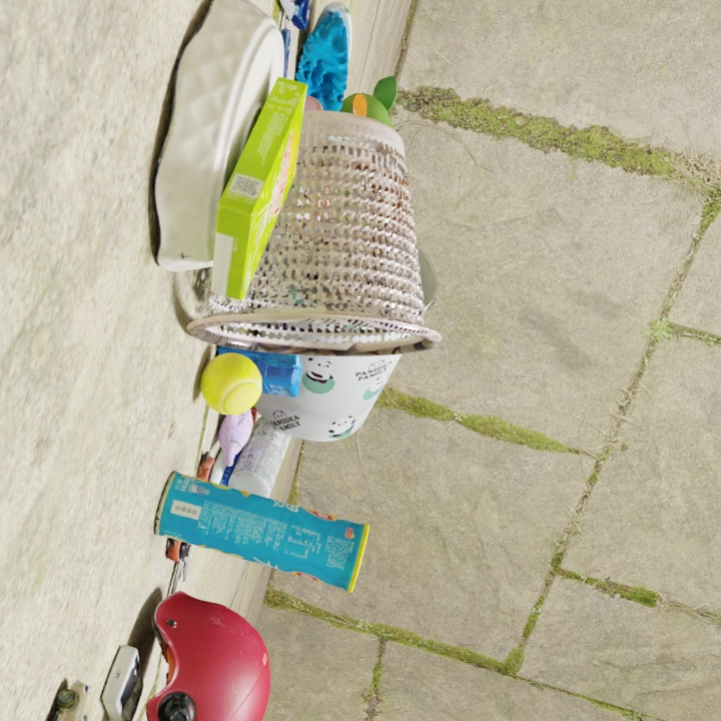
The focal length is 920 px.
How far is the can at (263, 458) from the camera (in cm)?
127.8
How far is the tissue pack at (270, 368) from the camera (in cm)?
107.8
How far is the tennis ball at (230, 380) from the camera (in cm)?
96.7
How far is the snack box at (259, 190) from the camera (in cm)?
66.7
